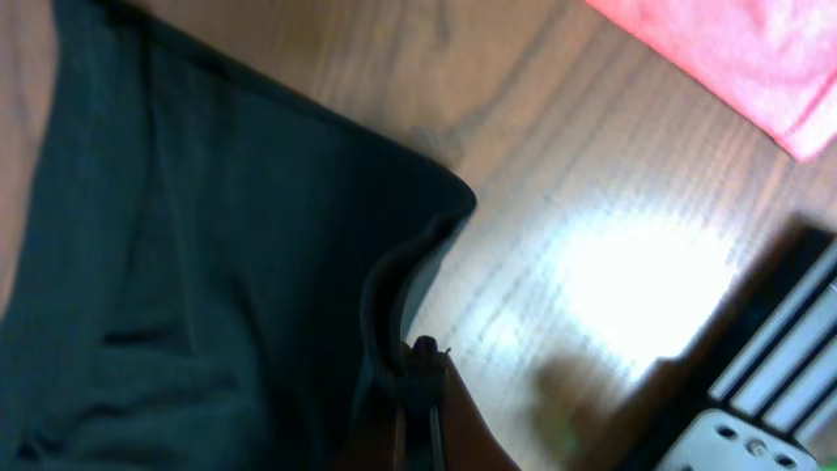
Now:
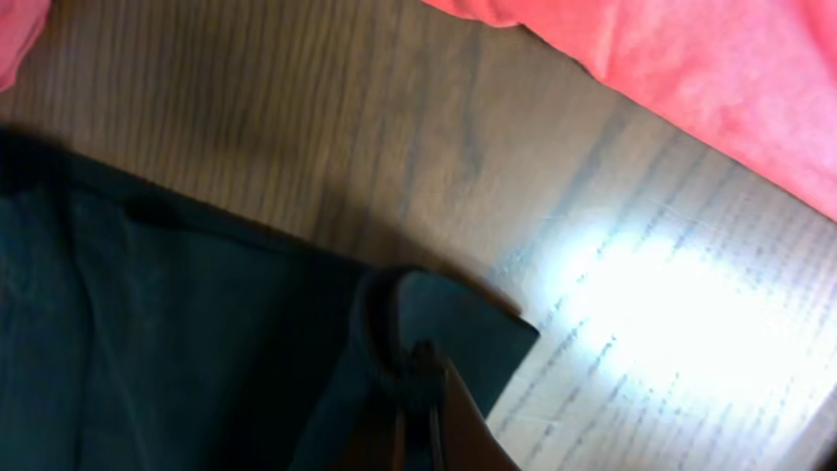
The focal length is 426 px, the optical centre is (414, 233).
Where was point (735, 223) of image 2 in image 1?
[650, 101]
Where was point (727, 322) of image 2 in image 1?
[641, 188]
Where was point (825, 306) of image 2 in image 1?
[721, 180]
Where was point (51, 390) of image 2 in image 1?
[116, 202]
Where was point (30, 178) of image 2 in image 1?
[117, 30]
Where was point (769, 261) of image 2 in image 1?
[677, 136]
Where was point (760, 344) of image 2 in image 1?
[668, 210]
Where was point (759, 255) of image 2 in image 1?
[668, 131]
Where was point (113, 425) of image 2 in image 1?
[157, 236]
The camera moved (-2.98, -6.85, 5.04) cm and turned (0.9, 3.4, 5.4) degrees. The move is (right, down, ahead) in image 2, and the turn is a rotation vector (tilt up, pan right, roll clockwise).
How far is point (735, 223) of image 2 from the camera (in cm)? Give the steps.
In image 1: (650, 101)
Lens distortion: small
Without the rotation = (650, 101) rotated by (-0.9, -3.4, -5.4) degrees = (604, 92)
Parallax in x = 604 - 735 = -131 px
Pixels from centre = 604 - 414 = 190 px
Depth = (focal length · move right - pixels from centre · move ahead) / parallax = (426 · (-2.98) - 190 · 5.04) / (-131) = (-1269.48 - 957.6) / (-131) = -2227.08 / (-131) = 17.0 cm
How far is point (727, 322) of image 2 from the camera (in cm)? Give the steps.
In image 1: (641, 188)
Lens distortion: small
Without the rotation = (641, 188) rotated by (-0.9, -3.4, -5.4) degrees = (604, 177)
Parallax in y = 177 - 322 = -145 px
Pixels from centre = 177 - 233 = -56 px
Depth = (focal length · move down - pixels from centre · move ahead) / parallax = (426 · (-6.85) - (-56) · 5.04) / (-145) = (-2918.1 - (-282.24)) / (-145) = -2635.86 / (-145) = 18.2 cm
